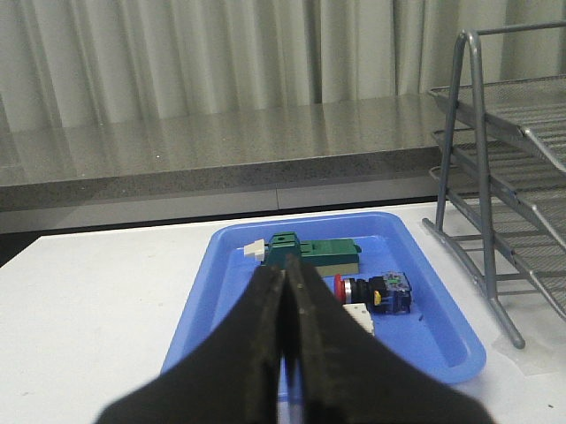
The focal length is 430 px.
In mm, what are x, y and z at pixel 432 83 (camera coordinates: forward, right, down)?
(1222, 418, -306)

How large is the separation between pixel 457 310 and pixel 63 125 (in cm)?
124.2

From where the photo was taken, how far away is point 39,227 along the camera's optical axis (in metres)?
0.763

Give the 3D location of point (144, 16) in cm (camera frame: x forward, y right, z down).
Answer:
(116.9, -37.2, -47.2)

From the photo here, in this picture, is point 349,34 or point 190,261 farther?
point 349,34

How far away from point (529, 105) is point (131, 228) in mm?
645

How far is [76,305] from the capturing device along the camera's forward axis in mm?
536

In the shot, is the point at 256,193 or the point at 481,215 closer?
the point at 481,215

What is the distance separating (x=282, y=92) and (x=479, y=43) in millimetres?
875

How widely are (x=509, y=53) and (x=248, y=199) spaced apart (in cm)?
92.9

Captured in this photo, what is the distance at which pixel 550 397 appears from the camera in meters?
0.333

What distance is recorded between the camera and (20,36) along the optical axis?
122.4 cm

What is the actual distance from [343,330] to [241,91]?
122.1 cm

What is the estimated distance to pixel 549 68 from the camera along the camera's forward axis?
1201 millimetres

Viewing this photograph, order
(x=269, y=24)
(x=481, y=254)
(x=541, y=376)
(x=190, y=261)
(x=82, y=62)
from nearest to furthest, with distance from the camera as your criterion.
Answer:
(x=541, y=376), (x=481, y=254), (x=190, y=261), (x=269, y=24), (x=82, y=62)

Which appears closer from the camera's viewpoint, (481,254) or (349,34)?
(481,254)

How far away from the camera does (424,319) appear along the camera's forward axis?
17.01 inches

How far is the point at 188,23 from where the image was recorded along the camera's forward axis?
1179 mm

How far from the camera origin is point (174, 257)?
0.630 metres

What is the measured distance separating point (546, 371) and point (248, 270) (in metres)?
0.336

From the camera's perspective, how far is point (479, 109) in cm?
41.2

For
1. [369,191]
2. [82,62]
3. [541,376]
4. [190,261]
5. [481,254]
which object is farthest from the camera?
[82,62]

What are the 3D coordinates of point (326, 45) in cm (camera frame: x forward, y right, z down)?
(118.5, 11.7, -40.0)
